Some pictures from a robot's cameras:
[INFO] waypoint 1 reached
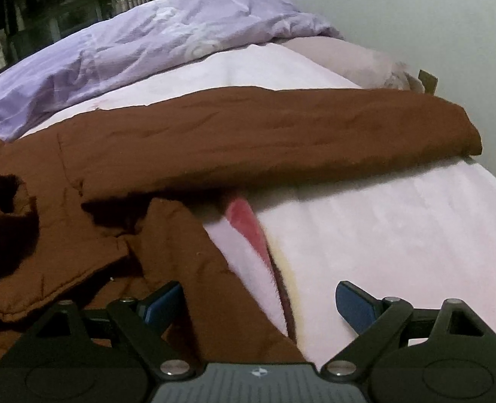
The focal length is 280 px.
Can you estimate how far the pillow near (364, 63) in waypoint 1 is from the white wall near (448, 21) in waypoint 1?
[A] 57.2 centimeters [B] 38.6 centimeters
A
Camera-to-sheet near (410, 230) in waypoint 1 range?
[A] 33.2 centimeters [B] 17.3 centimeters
B
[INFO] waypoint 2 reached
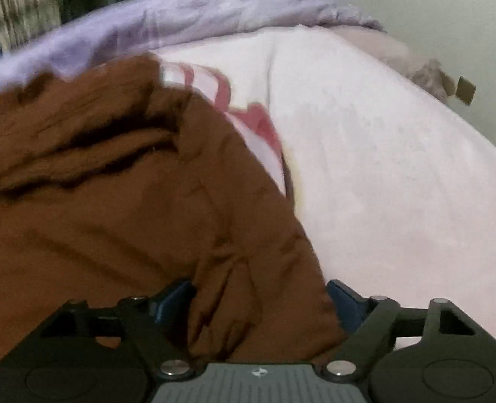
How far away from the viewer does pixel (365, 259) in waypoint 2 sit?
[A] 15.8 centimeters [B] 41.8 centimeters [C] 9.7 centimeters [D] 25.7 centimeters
A
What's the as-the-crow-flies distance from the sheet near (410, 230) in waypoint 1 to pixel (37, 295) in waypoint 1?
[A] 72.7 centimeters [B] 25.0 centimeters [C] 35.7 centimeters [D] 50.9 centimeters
B
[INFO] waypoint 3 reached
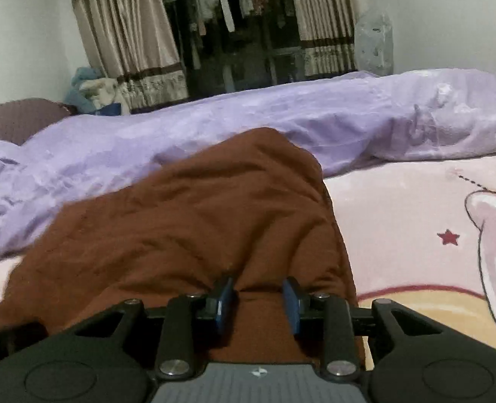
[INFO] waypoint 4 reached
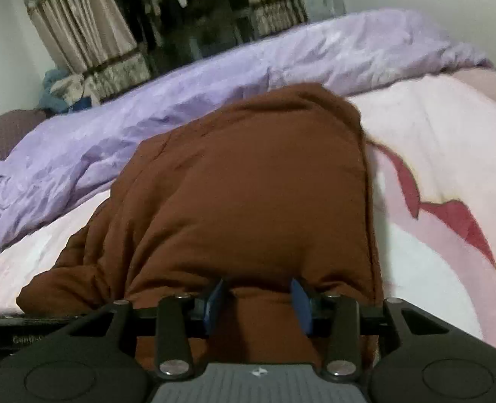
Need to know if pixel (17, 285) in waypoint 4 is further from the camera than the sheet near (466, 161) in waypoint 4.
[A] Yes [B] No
A
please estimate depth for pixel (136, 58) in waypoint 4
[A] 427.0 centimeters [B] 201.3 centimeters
B
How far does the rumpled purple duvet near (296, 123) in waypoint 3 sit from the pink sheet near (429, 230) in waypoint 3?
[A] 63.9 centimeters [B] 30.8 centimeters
B
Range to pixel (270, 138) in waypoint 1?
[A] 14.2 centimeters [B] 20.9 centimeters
B
